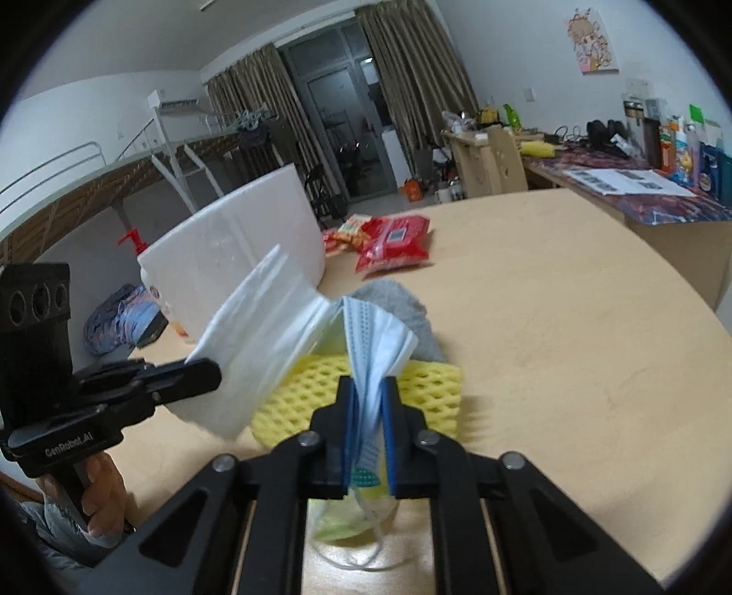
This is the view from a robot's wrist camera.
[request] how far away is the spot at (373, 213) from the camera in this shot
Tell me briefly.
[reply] 312.6 centimetres.
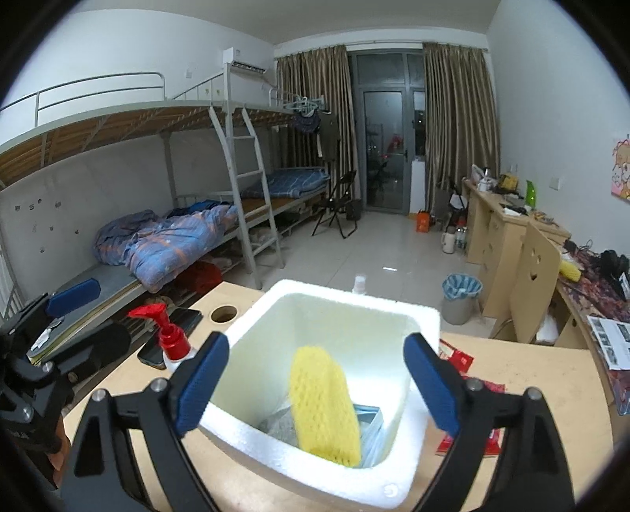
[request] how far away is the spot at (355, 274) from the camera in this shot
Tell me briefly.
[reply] 206.9 centimetres.
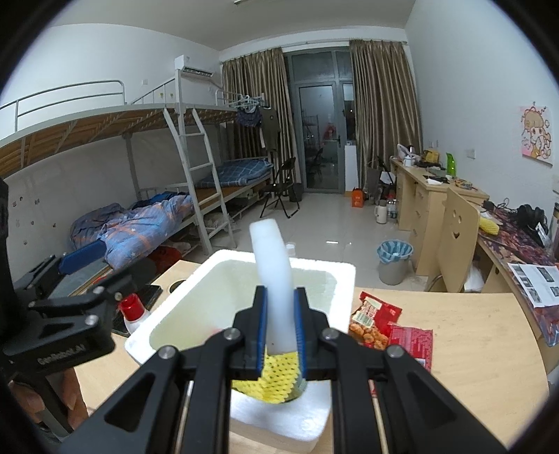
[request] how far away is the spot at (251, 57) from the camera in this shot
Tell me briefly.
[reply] 277.7 centimetres.
